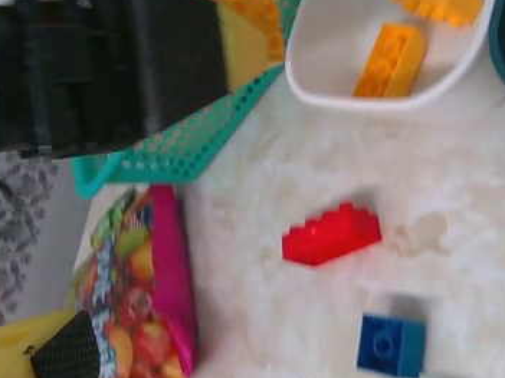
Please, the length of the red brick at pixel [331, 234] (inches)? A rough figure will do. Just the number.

3

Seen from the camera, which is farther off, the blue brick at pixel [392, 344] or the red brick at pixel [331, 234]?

red brick

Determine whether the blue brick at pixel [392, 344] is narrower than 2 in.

yes

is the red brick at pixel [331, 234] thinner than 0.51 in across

no

